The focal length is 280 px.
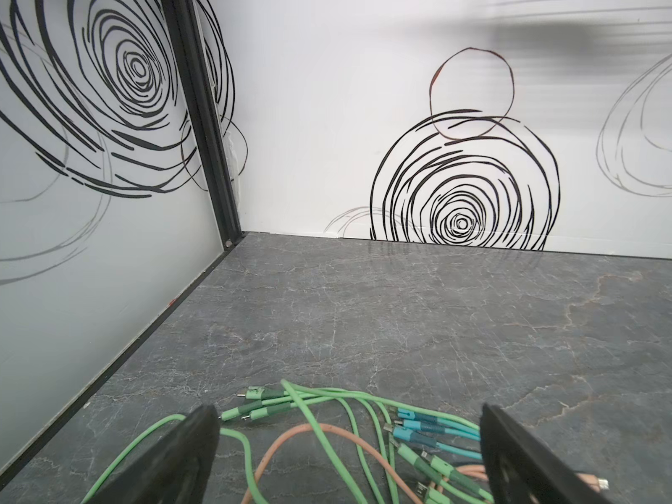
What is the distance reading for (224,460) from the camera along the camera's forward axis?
210 mm

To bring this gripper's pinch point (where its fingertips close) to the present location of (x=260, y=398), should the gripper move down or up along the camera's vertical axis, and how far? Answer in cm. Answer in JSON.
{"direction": "down", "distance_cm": 6.7}

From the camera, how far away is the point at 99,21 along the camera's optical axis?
0.33m

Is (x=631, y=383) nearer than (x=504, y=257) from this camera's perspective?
Yes

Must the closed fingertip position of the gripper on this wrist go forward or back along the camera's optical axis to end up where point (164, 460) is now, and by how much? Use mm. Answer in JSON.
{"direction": "back", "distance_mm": 24}

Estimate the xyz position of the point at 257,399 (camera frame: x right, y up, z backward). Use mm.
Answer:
(-68, -120, -247)

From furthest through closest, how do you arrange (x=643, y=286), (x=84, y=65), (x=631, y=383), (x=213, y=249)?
(x=213, y=249) → (x=643, y=286) → (x=84, y=65) → (x=631, y=383)

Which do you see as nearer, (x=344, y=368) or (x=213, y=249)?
(x=344, y=368)

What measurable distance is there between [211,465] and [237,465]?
14.5 cm

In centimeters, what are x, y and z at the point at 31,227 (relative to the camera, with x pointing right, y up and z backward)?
(-27.9, 2.1, -27.2)

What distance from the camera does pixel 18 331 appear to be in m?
0.26

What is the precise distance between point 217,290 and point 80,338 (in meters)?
0.14

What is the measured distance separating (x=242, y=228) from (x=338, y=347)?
37.1cm

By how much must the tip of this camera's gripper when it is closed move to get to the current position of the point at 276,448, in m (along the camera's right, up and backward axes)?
(-0.049, -0.087, -0.121)

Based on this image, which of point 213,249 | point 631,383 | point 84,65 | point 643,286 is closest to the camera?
point 631,383

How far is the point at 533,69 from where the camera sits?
390 mm

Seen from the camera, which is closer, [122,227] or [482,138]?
[122,227]

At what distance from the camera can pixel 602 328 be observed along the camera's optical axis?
0.30 meters

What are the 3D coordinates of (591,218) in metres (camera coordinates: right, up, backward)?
(0.427, 0.052, -0.451)

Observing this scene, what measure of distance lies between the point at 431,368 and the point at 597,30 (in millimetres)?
461

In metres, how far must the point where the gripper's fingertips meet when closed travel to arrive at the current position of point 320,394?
0.17

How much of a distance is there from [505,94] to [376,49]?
201mm

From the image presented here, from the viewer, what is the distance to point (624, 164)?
1.352ft

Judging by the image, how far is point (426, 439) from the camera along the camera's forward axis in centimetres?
20.6

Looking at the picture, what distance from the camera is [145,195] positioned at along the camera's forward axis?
15.34 inches

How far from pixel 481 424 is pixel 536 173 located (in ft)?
1.58

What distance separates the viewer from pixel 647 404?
22.8 cm
